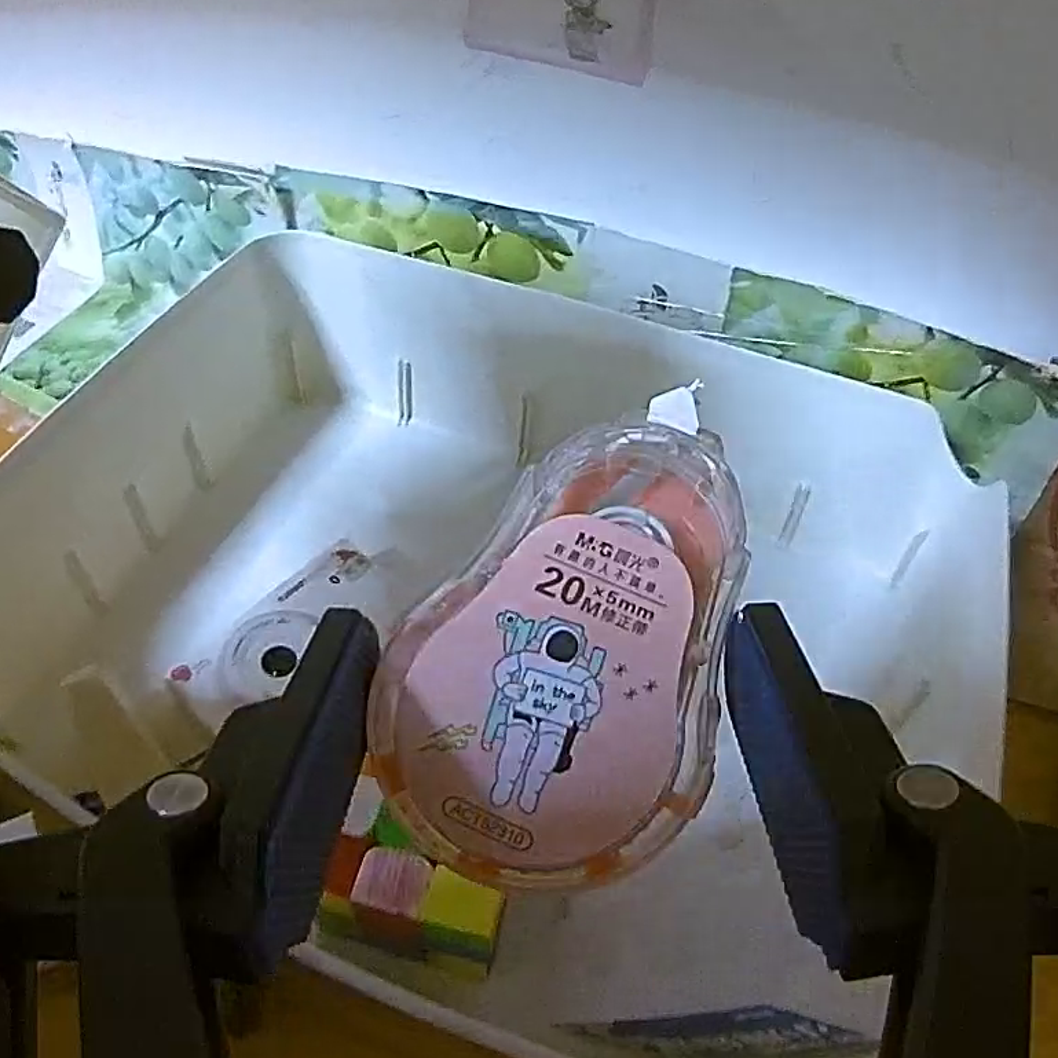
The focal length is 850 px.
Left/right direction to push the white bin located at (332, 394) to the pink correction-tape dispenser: right.
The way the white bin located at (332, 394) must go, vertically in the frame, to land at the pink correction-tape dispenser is down.
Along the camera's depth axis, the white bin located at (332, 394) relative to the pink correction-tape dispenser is farther.
